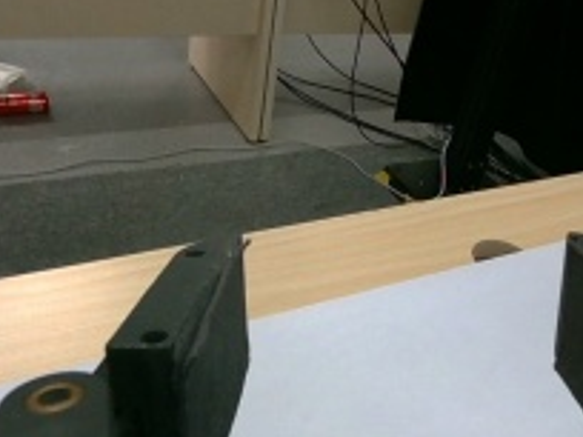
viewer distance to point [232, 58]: 73.7 inches
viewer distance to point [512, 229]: 19.5 inches
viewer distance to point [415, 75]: 63.9 inches
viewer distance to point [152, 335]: 2.9 inches
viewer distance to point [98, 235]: 56.1 inches
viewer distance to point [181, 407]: 2.8 inches
